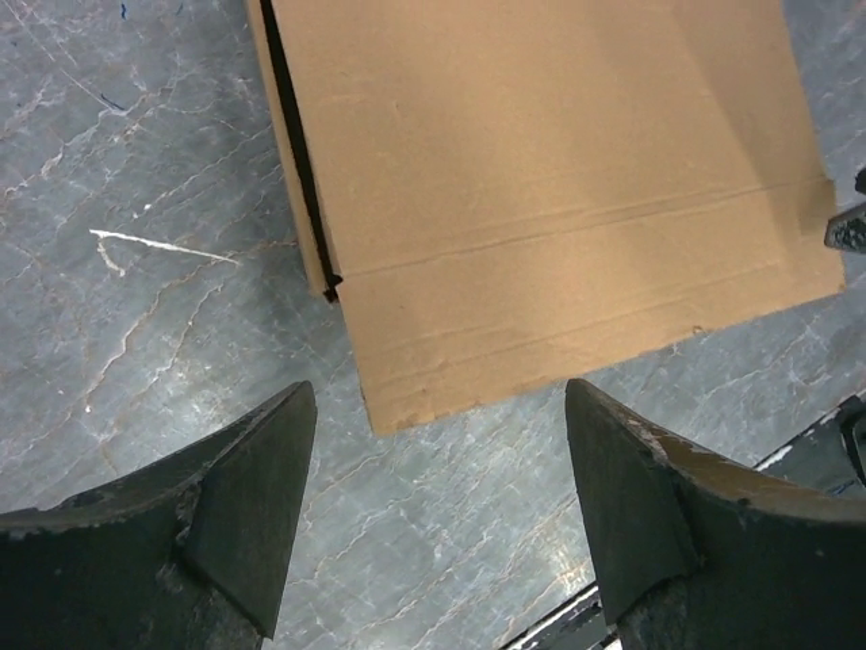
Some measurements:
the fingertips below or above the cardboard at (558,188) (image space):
Below.
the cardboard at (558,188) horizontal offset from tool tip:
52 millimeters to the right.
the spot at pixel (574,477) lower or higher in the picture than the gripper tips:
Lower.
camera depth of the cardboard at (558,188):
222 millimeters.
